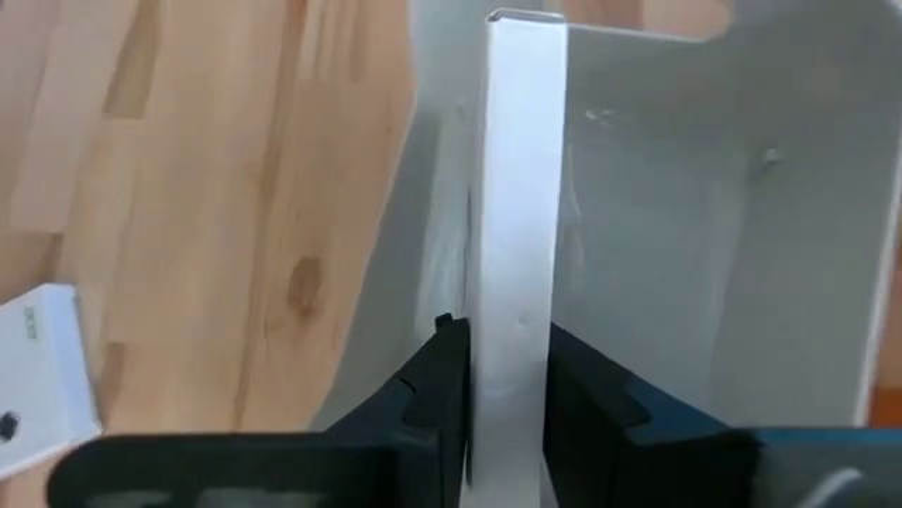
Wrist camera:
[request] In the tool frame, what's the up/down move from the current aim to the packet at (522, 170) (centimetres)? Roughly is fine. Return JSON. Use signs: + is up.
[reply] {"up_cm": 4}
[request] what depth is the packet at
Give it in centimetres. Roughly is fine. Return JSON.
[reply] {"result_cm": 8}
